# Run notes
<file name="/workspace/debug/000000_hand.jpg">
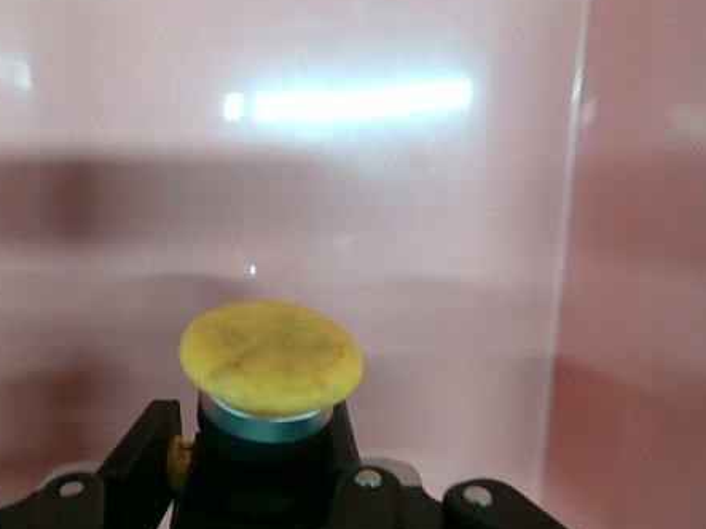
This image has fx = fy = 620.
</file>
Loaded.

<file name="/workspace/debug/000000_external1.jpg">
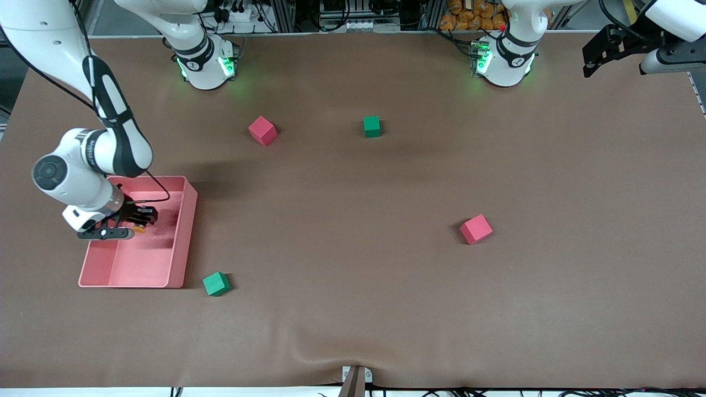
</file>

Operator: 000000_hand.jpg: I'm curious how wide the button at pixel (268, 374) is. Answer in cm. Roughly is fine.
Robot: 4 cm.
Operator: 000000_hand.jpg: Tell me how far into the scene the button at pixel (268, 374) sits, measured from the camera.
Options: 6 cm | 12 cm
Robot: 12 cm
